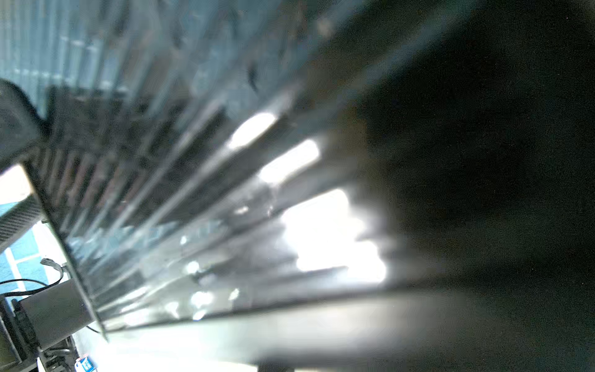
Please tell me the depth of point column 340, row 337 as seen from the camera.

about 108 mm

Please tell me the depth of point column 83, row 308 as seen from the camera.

about 258 mm

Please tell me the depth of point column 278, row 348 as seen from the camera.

about 67 mm

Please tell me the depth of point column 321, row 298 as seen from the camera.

about 108 mm

